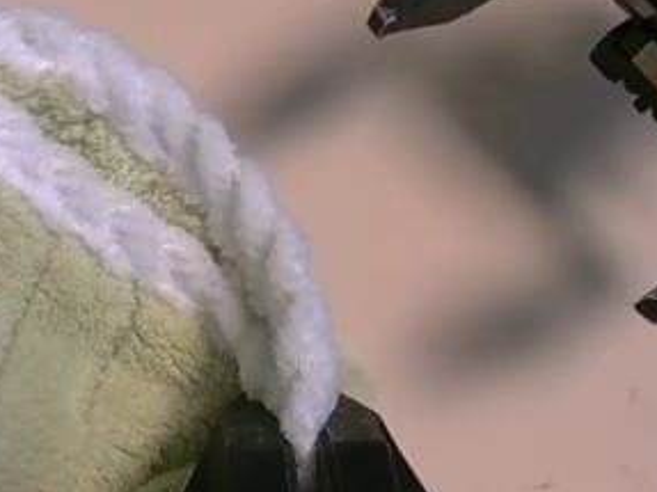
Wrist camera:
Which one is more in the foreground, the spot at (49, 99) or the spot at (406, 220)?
the spot at (49, 99)

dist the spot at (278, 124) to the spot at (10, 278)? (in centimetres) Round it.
approx. 9 cm

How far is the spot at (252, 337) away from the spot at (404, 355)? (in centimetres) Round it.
approx. 6 cm

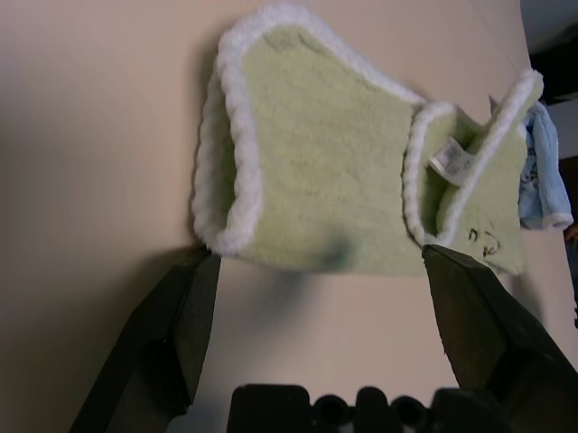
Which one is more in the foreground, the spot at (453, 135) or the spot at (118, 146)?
the spot at (118, 146)

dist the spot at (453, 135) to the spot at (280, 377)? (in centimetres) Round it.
approx. 19 cm

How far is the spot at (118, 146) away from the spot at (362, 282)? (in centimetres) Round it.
approx. 13 cm

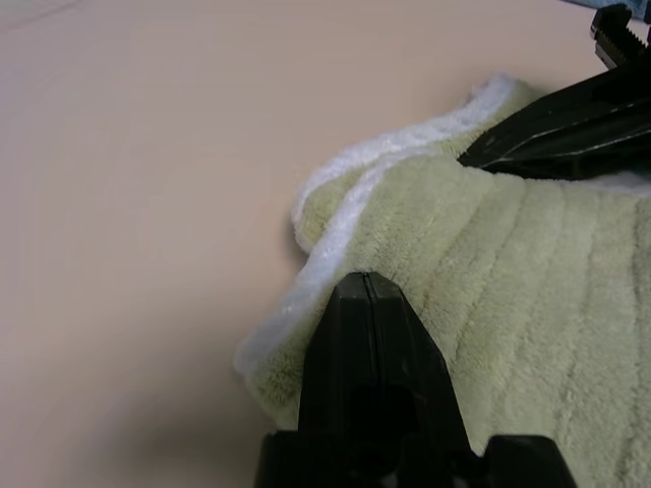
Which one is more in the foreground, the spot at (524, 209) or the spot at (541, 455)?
the spot at (541, 455)

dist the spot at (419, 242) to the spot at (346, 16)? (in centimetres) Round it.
approx. 16 cm

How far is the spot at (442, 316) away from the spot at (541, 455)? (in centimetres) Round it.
approx. 8 cm

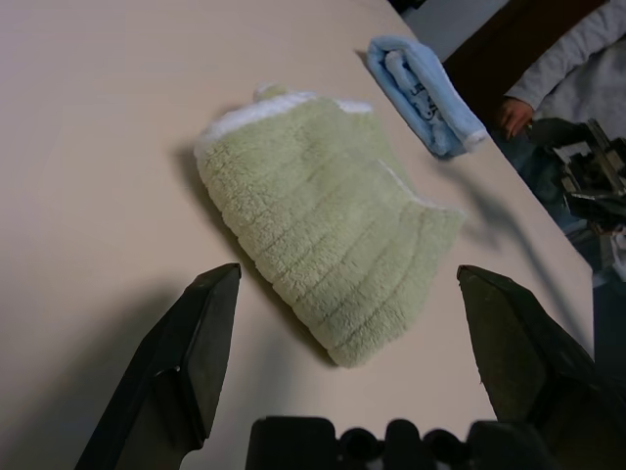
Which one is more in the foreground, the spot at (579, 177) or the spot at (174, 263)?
the spot at (174, 263)

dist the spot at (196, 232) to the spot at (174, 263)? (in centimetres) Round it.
approx. 2 cm

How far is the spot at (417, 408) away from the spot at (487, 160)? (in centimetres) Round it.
approx. 49 cm

